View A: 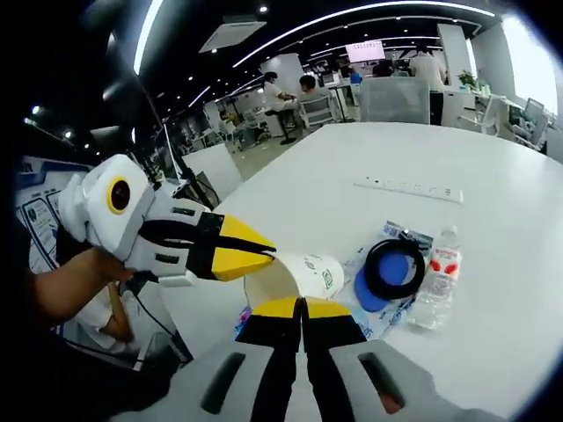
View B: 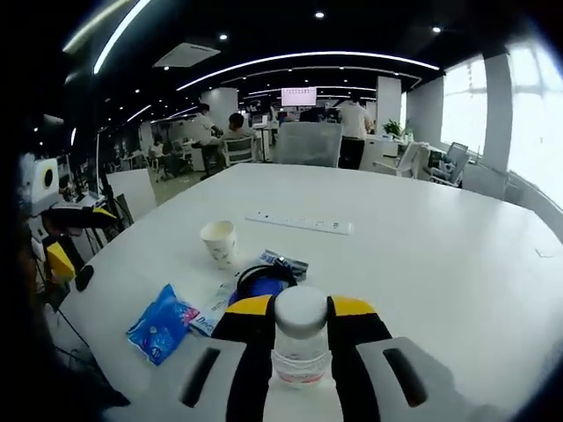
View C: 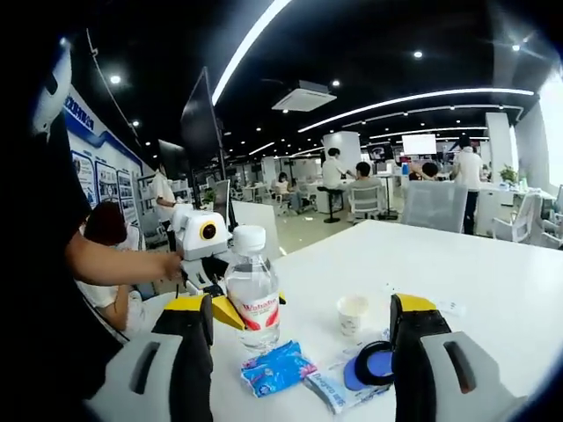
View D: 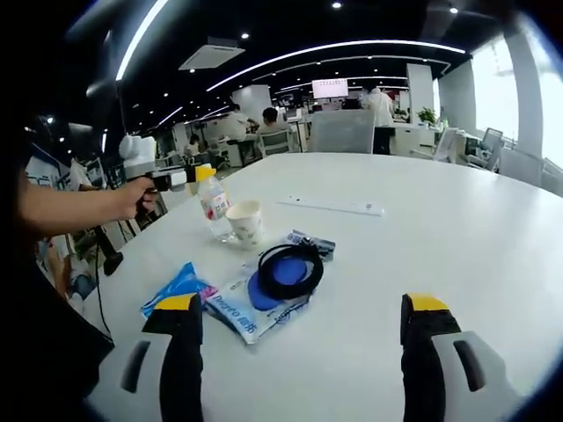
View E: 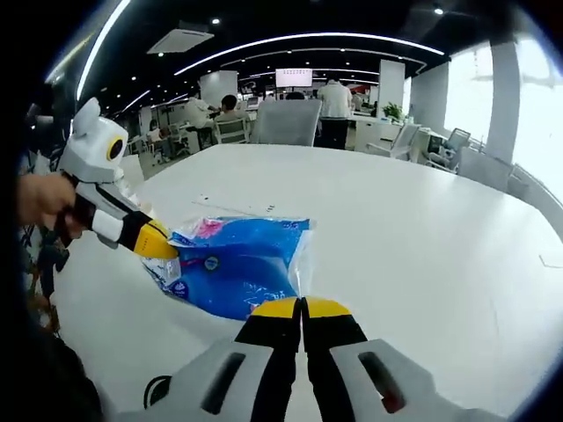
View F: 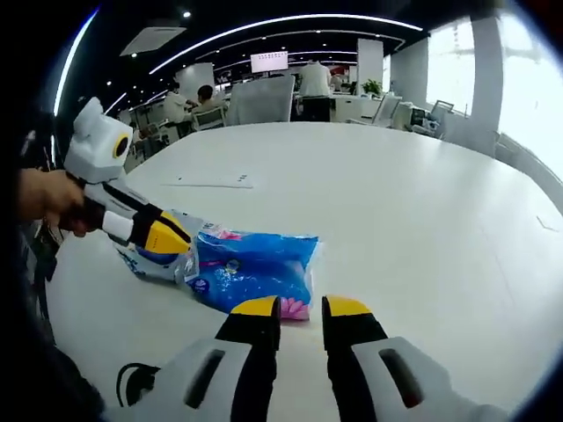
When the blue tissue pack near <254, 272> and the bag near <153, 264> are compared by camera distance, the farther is the bag.
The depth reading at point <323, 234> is 10.0in.
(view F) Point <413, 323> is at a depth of 5.6in.
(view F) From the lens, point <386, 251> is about 8.7in away.
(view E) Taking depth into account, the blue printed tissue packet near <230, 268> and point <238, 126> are 111.4in apart.
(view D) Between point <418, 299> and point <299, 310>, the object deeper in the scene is point <299, 310>.
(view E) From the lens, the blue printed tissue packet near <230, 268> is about 5.4in away.
